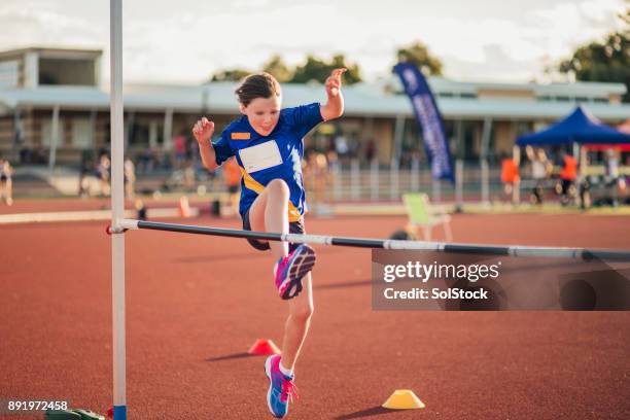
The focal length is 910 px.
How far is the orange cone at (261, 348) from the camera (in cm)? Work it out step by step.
Endpoints: (248, 350), (279, 351)
Actual size ≈ 25.3 cm
Size in the image = √((279 − 248)² + (351 − 350)²) = 31 px
Distance = focal length × actual size / size in the image = 910 × 25.3 / 31 = 742.7 cm
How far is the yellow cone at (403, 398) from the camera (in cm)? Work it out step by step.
Endpoints: (382, 404), (425, 405)
Actual size ≈ 26.7 cm
Size in the image = √((425 − 382)² + (405 − 404)²) = 43 px
Distance = focal length × actual size / size in the image = 910 × 26.7 / 43 = 565.0 cm
